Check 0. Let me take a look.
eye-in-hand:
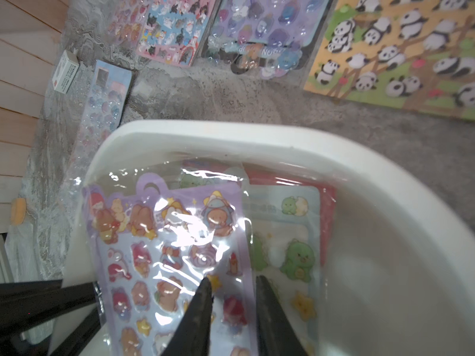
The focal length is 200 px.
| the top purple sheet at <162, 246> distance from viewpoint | 10 cm |
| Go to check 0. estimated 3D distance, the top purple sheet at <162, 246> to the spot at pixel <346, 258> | 9 cm |
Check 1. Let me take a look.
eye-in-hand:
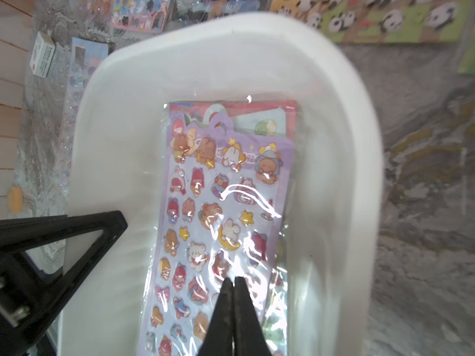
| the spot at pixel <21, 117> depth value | 39 cm |
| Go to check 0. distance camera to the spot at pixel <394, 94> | 10 cm |
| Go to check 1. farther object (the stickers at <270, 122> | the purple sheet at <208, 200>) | the purple sheet |
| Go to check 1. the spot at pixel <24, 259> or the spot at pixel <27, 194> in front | the spot at pixel <24, 259> |
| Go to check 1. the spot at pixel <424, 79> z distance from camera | 9 cm |
